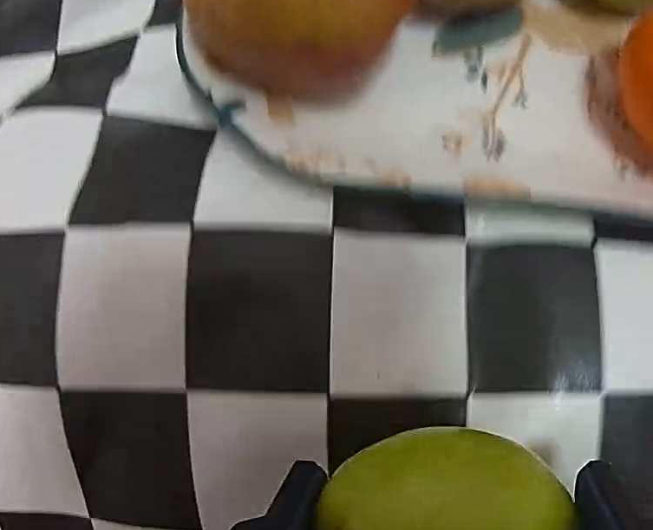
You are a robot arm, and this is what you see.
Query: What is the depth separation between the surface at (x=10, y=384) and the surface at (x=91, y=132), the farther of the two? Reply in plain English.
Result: Close to 22 millimeters.
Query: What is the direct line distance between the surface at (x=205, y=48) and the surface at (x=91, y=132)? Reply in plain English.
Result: Just about 51 millimeters.
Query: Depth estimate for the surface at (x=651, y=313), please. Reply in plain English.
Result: Estimated at 134 millimeters.
